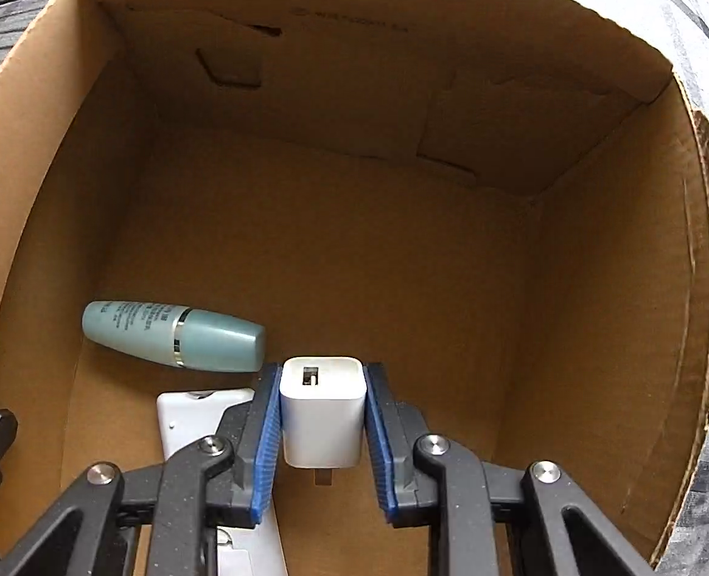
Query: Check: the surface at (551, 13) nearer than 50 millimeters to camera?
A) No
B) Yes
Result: A
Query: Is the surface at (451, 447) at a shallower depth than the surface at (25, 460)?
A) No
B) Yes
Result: B
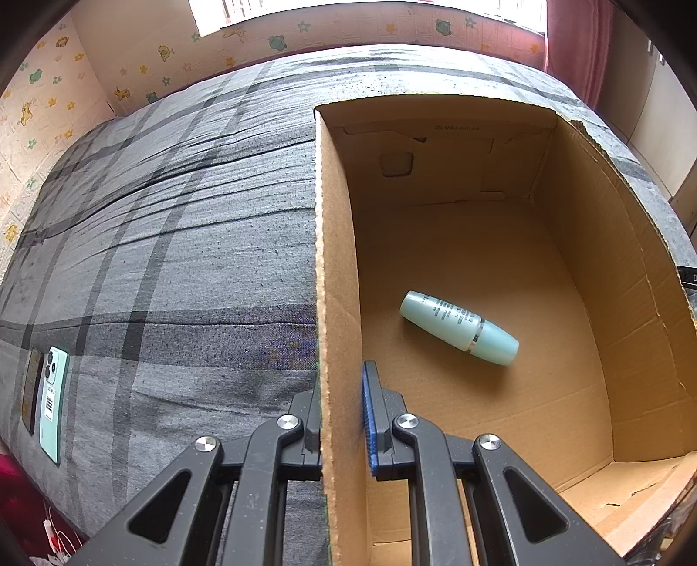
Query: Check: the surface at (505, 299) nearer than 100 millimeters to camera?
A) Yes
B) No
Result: B
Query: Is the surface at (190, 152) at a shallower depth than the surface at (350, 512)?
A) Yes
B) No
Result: B
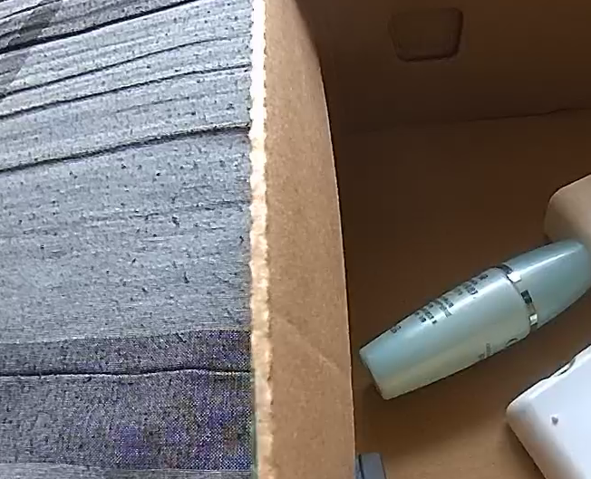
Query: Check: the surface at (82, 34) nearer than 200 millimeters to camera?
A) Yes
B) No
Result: B
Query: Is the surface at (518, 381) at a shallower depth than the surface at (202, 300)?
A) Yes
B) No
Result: A
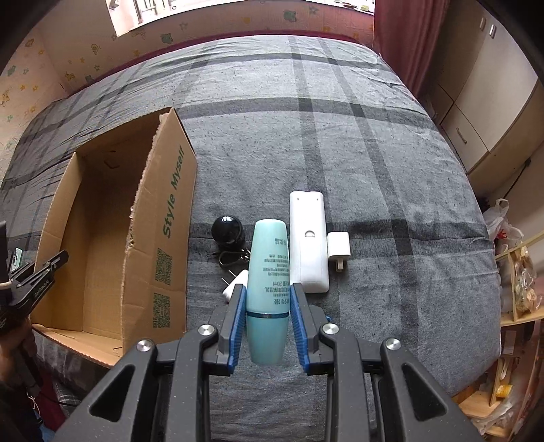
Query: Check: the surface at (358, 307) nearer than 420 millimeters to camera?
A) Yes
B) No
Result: A
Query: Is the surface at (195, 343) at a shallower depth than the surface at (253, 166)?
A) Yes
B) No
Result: A
